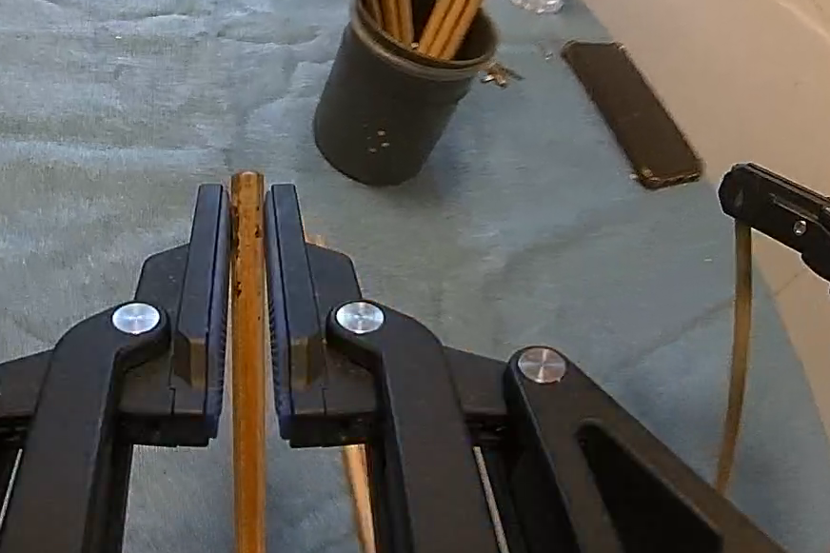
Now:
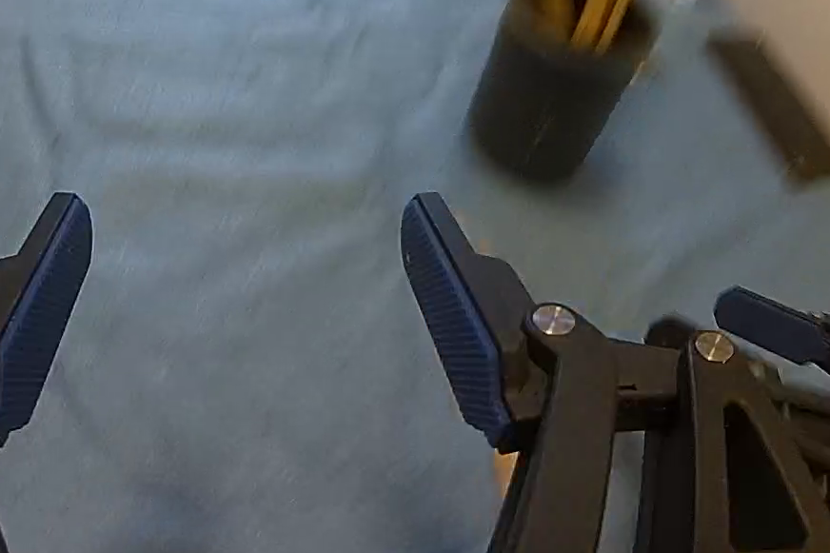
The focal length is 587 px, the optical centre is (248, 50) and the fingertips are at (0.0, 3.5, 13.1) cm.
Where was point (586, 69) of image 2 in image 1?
[427, 77]
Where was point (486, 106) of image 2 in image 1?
[329, 108]
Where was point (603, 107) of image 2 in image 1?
[442, 114]
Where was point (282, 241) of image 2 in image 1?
[136, 231]
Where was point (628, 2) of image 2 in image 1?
[474, 15]
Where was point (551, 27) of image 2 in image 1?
[393, 37]
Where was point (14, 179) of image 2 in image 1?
out of view
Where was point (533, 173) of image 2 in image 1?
[373, 173]
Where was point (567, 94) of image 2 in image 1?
[403, 102]
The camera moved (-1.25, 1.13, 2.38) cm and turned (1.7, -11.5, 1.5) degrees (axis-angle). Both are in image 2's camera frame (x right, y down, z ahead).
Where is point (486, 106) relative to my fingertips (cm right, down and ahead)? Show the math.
Match in image 1: (329, 108)
Lens distortion: too large to triangulate
Depth ≈ 29.2 cm
Right of the camera ≈ 12.7 cm
Down from the camera ≈ 2.9 cm
Offset = (right, down, depth) − fingertips = (12.7, 2.9, 29.2) − (0.0, 3.5, 13.1) = (12.7, -0.6, 16.1) cm
Between the fingers? no
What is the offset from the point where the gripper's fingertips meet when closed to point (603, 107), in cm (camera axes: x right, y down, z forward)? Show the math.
Match in image 1: (442, 114)
Lens distortion: too large to triangulate
Depth ≈ 24.8 cm
Right of the camera ≈ 17.4 cm
Down from the camera ≈ 2.8 cm
Offset = (right, down, depth) − fingertips = (17.4, 2.8, 24.8) − (0.0, 3.5, 13.1) = (17.4, -0.7, 11.7) cm
Between the fingers? no
